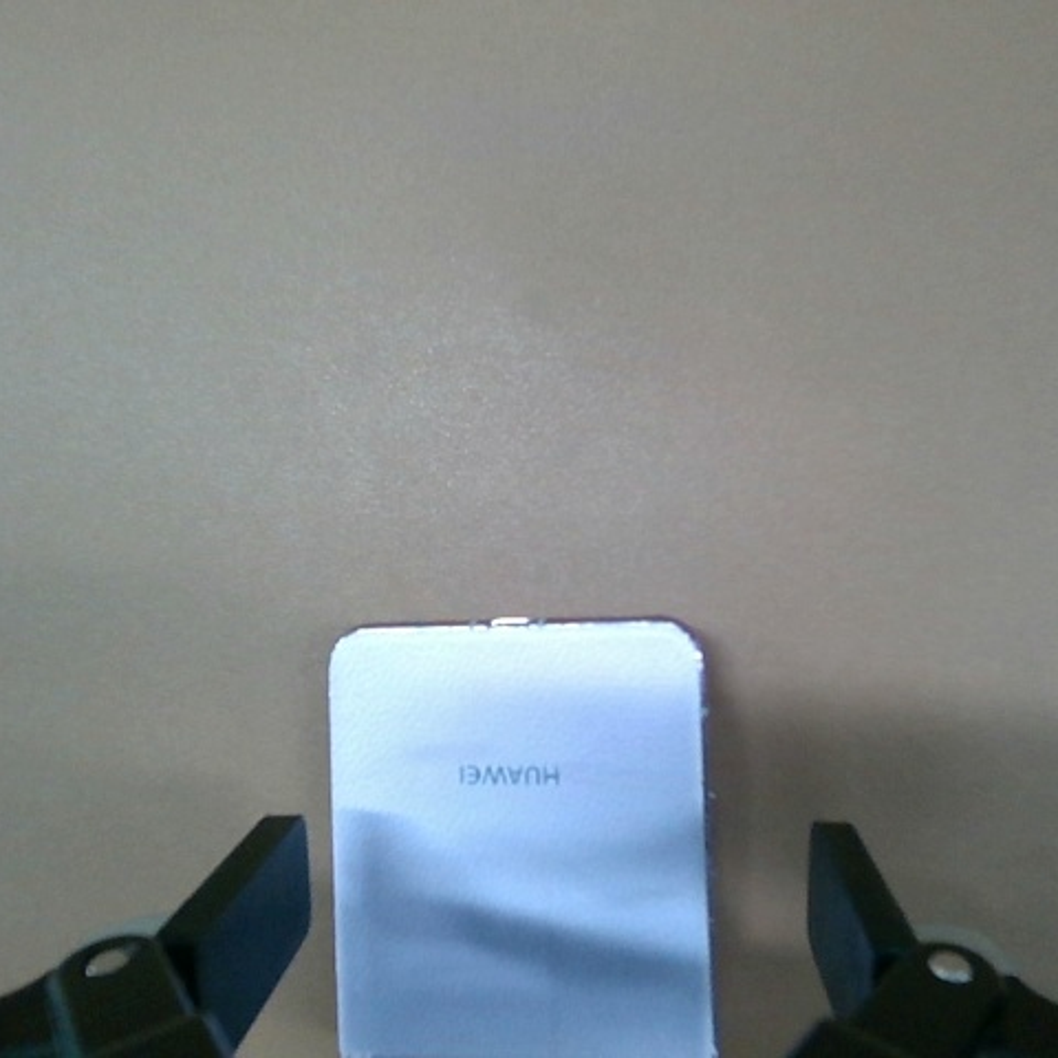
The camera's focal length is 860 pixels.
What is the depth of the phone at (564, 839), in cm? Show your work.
Real span: about 7.1 cm
Opposite edges: (333, 847), (705, 835)
Apparent span = sqrt((705 - 333)^2 + (847 - 835)^2) = 372 px
Depth = focal length * real span / apparent span = 860 * 7.1 / 372 = 16.4 cm
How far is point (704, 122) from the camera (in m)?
0.188
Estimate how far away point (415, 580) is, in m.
0.186
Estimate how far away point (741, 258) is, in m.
0.186
